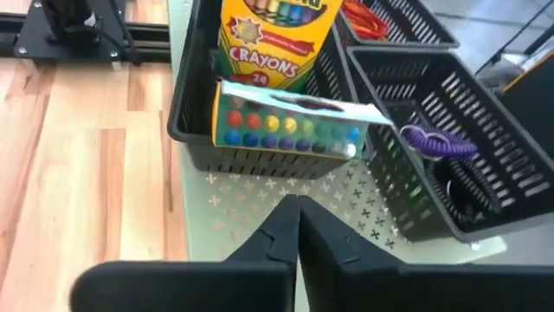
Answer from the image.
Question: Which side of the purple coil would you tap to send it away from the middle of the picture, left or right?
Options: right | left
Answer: left

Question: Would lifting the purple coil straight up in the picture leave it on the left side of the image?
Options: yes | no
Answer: no

